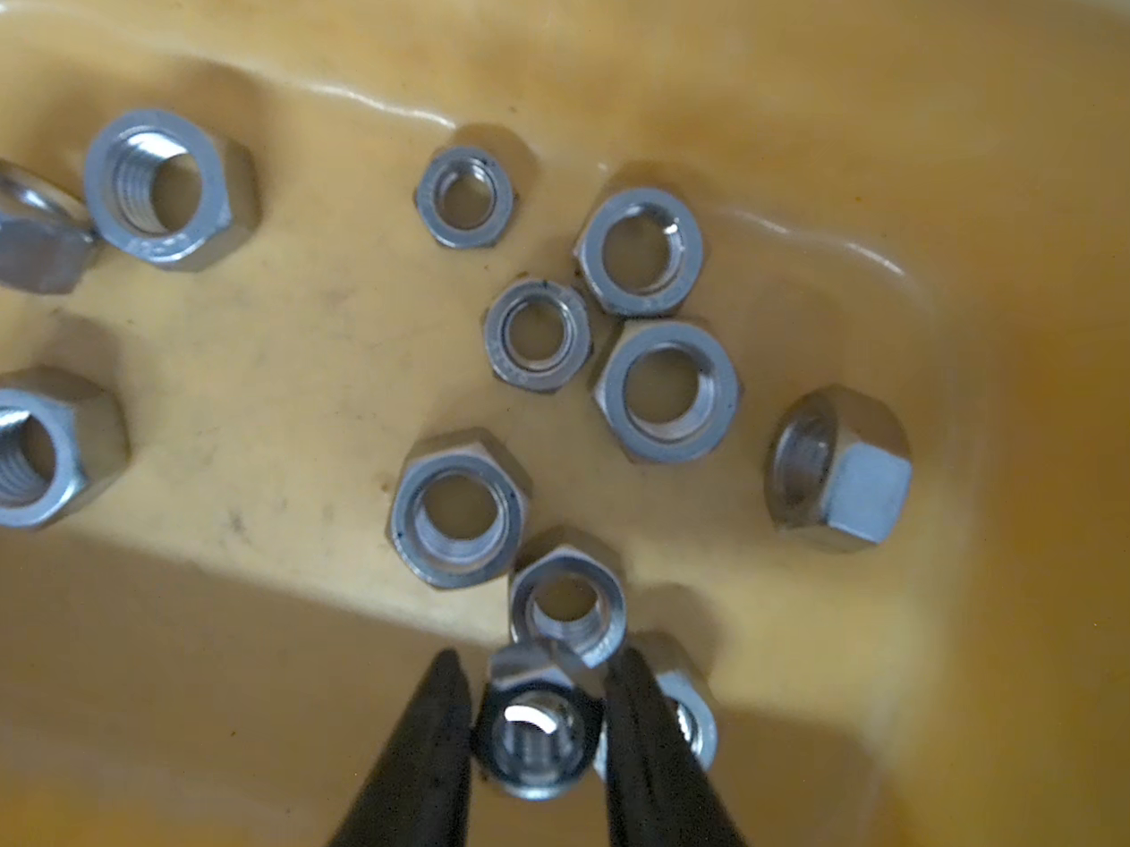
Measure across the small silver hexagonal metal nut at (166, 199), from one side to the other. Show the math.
True size ≈ 2.3 cm
Edge pixels: (139, 258), (200, 128)
Apparent size = √((200 - 139)² + (258 - 128)²) = 144 px
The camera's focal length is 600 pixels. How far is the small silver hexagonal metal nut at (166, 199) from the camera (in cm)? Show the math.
Depth = focal length · true size / apparent size = 600 · 2.3 / 144 = 9.6 cm
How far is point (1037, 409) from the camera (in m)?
0.105
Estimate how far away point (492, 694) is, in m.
0.088
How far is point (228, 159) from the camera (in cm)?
10.3
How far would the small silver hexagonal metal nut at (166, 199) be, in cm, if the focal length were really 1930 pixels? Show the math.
Depth = focal length · true size / apparent size = 1930 · 2.3 / 144 = 30.8 cm
